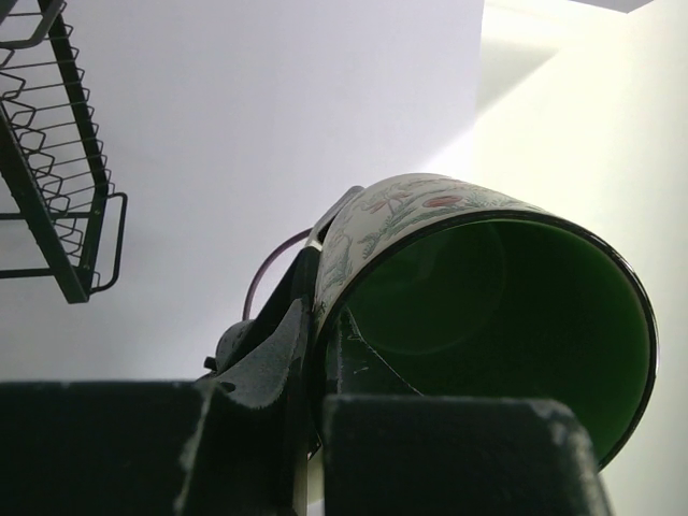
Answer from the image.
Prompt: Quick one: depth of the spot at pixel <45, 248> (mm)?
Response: About 379mm from the camera.

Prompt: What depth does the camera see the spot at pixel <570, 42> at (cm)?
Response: 85.6cm.

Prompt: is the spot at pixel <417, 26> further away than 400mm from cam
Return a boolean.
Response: true

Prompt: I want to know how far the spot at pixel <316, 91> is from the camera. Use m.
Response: The depth is 0.697m.

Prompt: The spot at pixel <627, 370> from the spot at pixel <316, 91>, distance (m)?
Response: I get 0.658m.

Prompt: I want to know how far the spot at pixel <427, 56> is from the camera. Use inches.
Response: Maybe 29.3in.

